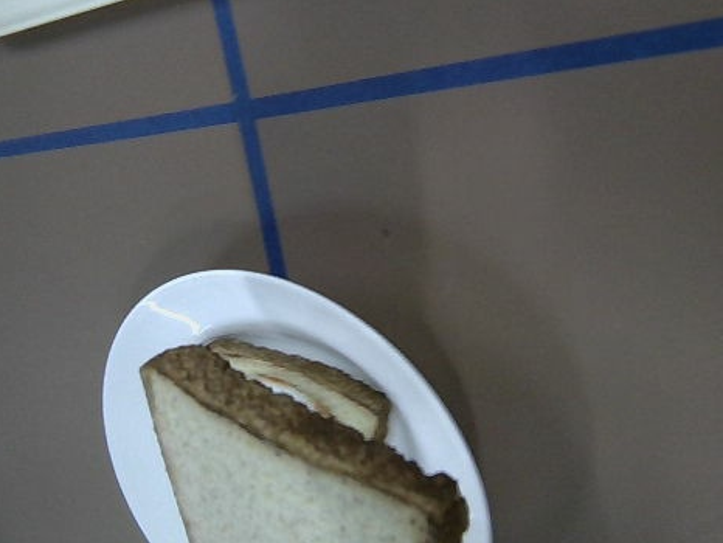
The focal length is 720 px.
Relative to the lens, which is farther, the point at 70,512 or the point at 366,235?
the point at 70,512

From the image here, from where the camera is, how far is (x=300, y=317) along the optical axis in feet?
1.097

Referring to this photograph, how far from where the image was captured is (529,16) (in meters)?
0.278

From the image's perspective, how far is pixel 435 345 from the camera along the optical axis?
0.340 m

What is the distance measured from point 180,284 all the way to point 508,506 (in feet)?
0.629

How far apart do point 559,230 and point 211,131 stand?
17.8 cm

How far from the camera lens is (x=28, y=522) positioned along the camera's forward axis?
0.541 meters

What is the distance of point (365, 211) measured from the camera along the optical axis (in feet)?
1.102

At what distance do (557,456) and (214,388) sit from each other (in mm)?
217

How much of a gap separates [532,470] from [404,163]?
15.3cm

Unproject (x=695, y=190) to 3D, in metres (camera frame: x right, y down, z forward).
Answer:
(0.125, -0.031, 0.272)

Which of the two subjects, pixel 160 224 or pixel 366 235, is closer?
pixel 366 235

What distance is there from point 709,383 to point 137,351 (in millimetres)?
282

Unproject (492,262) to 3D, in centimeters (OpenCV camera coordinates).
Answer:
(5.7, -0.4, 31.6)

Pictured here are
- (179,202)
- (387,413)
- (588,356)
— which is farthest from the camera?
(179,202)

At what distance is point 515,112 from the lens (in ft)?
0.958

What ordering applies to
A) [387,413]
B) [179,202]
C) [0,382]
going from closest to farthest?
[387,413], [179,202], [0,382]

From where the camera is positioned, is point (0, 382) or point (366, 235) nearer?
point (366, 235)

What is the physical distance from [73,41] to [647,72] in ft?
0.959

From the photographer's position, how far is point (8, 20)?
39.7 cm

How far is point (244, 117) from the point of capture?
349 millimetres

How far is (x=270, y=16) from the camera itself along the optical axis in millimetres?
326

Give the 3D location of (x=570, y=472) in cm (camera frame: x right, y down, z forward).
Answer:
(9.4, 9.0, 32.9)
